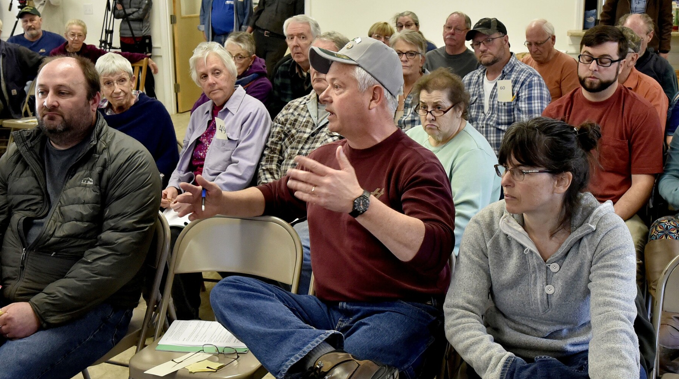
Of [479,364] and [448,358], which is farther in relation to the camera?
[448,358]

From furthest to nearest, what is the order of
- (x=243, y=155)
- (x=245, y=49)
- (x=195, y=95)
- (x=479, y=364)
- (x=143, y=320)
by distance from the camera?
(x=195, y=95) > (x=245, y=49) > (x=243, y=155) > (x=143, y=320) > (x=479, y=364)

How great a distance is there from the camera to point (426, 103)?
2.42 meters

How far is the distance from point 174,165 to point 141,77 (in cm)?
319

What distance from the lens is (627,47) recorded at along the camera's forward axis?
8.83 ft

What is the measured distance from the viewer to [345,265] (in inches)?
67.6

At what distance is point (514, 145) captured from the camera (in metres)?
1.50

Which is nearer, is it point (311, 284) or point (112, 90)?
point (311, 284)

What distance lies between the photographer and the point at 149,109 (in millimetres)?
3307

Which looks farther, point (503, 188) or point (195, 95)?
point (195, 95)

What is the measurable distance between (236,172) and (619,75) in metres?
2.07

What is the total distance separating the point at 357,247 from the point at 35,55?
5.18m

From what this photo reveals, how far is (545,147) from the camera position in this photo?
1473 mm

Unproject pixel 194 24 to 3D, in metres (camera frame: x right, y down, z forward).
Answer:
(-1.95, -2.23, 8.51)

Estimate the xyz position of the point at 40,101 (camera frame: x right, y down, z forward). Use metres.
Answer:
(-0.95, -0.28, 2.04)

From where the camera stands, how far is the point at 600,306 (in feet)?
4.59

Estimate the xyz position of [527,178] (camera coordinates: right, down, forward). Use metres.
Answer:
(0.45, -0.03, 1.49)

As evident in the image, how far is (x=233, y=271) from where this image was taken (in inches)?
80.8

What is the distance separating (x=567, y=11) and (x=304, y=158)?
536cm

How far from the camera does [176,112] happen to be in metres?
8.25

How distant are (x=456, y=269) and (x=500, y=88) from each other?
6.30ft

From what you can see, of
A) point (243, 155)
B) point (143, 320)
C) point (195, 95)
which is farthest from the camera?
point (195, 95)

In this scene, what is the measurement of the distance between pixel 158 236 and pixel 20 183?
47 cm
